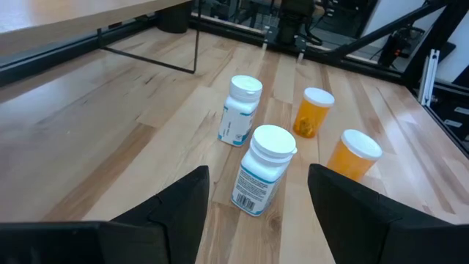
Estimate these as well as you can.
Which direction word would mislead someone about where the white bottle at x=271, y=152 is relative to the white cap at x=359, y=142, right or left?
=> Right.
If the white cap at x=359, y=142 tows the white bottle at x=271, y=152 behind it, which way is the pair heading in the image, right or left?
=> Right.
